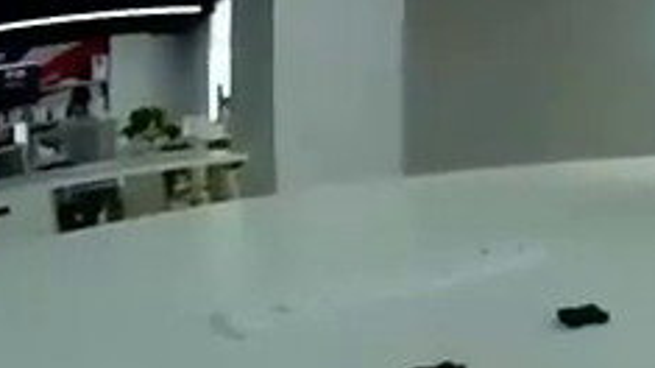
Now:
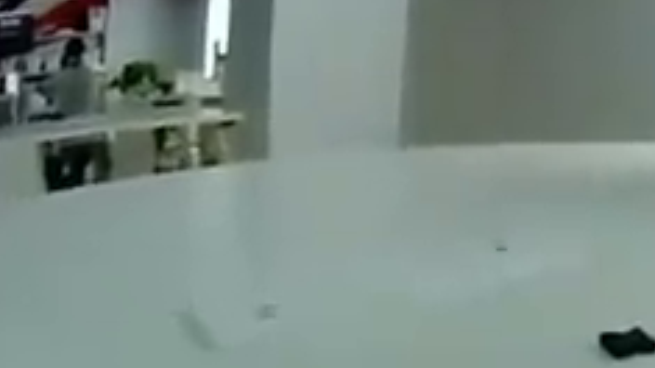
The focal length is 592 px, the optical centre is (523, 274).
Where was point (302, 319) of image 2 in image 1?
[309, 311]
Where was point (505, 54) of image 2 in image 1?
[501, 82]
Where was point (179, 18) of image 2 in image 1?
[181, 63]
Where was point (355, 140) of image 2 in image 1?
[359, 174]
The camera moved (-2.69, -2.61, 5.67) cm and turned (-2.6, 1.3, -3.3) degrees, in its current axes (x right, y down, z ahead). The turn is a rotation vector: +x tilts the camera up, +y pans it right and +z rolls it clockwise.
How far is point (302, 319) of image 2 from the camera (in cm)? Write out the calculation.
Same point in image 1: (309, 311)
Lens distortion: too large to triangulate
Estimated depth ~ 31.7 cm
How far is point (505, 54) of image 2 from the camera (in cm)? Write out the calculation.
Same point in image 1: (501, 82)
Lens distortion: too large to triangulate
Estimated depth ~ 301.0 cm
